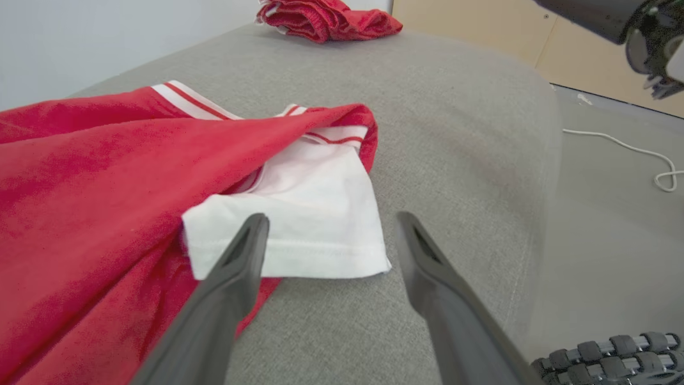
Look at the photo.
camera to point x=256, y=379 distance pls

It's about 145 mm away.

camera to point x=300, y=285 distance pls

It's about 179 mm away.

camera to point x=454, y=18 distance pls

It's about 1181 mm away.

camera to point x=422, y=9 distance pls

It's about 1213 mm away.

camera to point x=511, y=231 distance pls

It's about 225 mm away.

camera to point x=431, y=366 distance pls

It's about 158 mm away.

